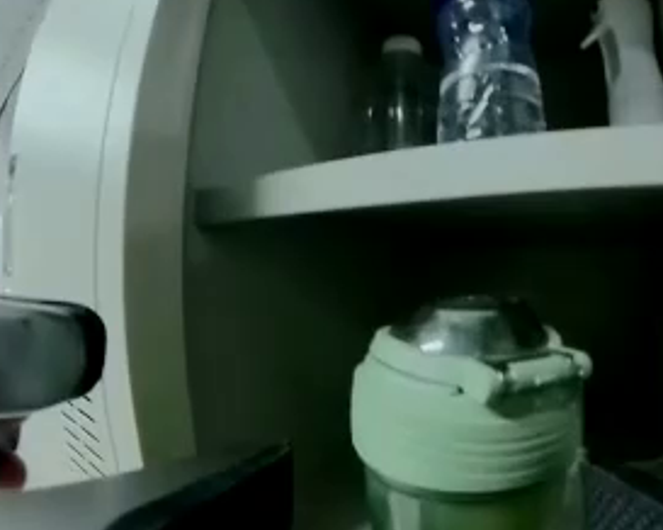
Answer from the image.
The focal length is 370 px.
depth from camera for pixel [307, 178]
around 163 millimeters
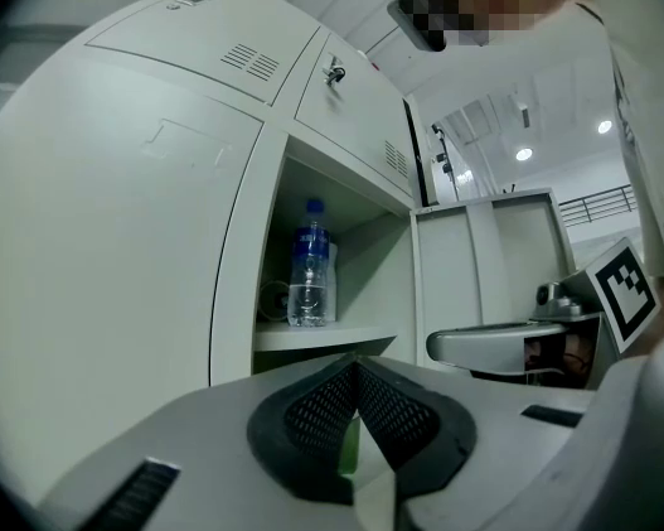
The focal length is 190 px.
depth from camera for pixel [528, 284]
around 190 millimeters
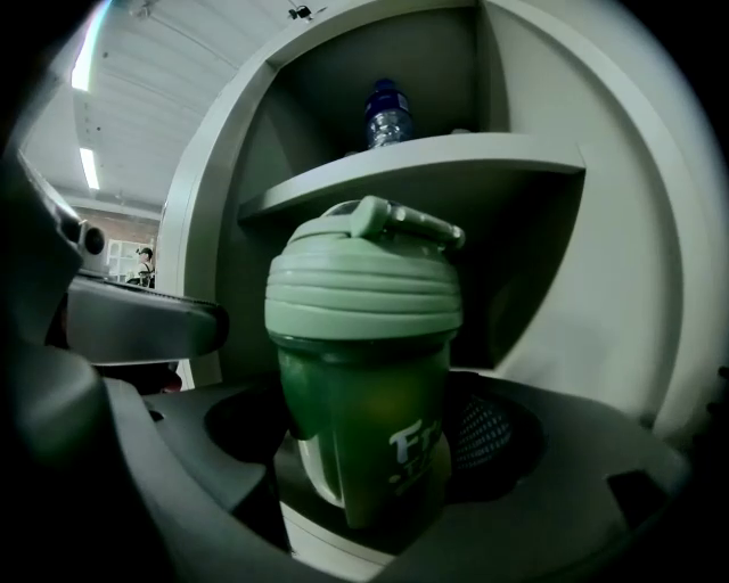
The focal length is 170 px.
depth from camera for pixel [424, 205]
around 139 millimeters
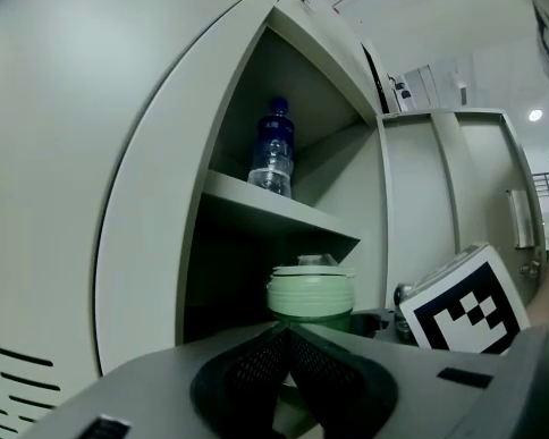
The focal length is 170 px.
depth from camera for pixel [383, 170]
around 238 millimeters
